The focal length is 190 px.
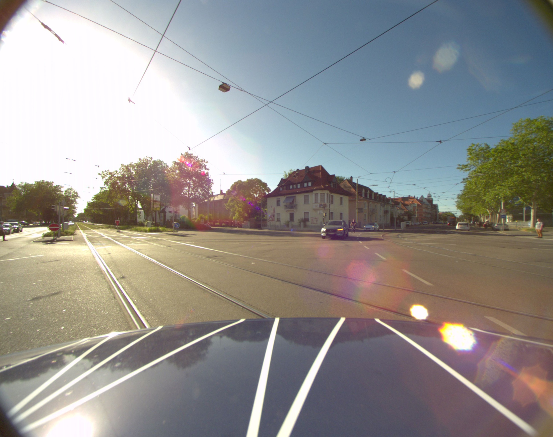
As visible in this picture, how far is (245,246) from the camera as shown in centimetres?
1217

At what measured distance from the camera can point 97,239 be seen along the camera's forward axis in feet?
57.0

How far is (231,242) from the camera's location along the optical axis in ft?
48.2

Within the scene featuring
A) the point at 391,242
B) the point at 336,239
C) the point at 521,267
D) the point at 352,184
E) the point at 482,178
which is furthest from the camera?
the point at 352,184

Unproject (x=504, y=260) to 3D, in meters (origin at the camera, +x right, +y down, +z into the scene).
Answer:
(9.59, 1.69, 8.20)

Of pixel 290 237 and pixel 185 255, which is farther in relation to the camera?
pixel 290 237

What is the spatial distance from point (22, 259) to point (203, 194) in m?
36.8

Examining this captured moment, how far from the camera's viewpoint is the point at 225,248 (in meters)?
11.7

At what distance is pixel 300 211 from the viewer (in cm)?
3895

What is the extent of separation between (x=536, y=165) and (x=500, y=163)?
138 inches

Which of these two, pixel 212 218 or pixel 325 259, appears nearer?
pixel 325 259

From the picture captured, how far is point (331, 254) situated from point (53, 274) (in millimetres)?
10343

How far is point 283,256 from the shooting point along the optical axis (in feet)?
29.7

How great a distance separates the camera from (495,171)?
3001 centimetres

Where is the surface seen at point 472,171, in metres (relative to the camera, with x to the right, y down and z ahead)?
(33.34, -8.41, 33.23)

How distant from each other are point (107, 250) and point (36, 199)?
112409mm

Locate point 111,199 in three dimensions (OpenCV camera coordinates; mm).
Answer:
(-53424, -6804, 62386)

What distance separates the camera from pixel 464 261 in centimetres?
805

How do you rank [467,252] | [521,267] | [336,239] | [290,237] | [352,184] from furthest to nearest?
[352,184] > [290,237] > [336,239] > [467,252] > [521,267]

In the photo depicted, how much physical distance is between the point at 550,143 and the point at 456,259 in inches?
1546

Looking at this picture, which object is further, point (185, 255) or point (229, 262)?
point (185, 255)

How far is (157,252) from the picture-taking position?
34.1 feet

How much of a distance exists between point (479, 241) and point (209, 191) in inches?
1593
